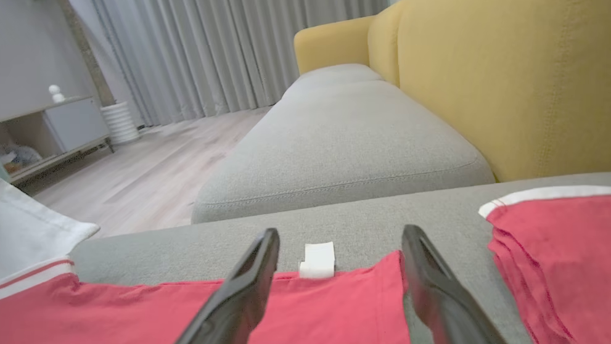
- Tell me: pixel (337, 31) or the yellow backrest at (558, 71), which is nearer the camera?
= yellow backrest at (558, 71)
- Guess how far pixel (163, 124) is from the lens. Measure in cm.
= 382.7
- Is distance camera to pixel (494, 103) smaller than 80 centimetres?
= Yep.
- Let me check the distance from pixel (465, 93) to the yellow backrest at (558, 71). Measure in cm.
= 25.7
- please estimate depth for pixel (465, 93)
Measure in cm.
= 64.0
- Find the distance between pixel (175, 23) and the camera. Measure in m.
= 3.464
